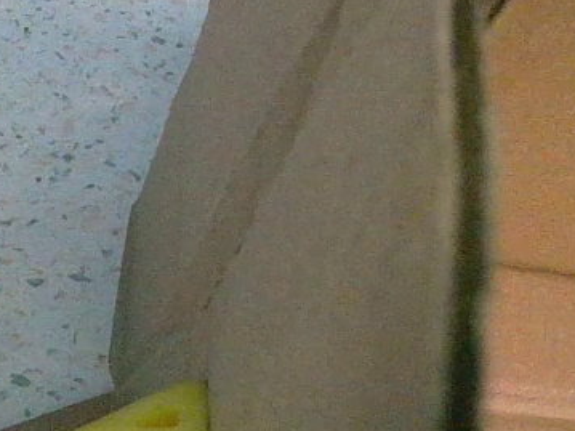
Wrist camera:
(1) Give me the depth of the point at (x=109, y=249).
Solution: 6.9 in.
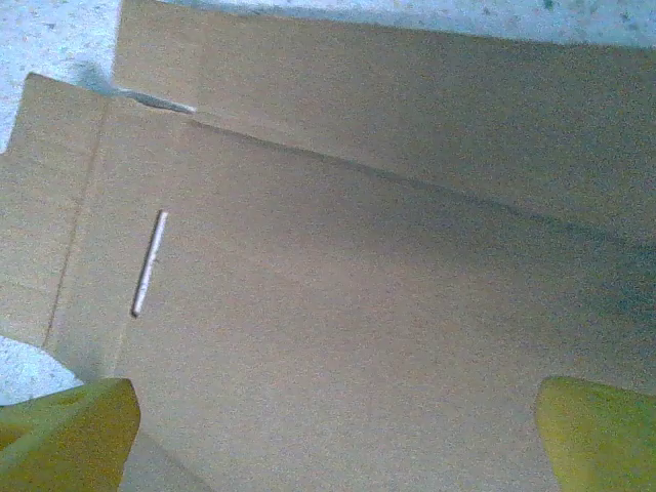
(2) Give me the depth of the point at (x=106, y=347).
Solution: 8.6 in.
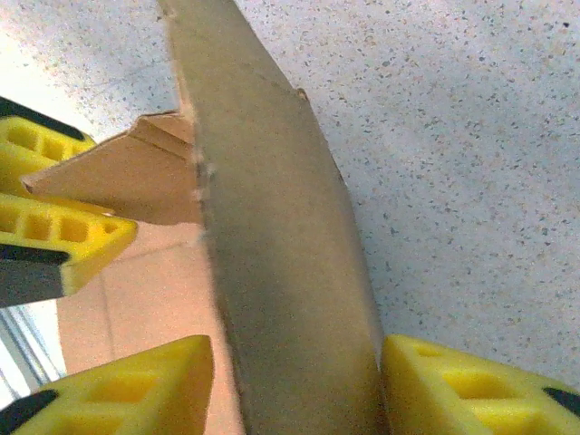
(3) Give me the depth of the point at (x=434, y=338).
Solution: 9.1 in.
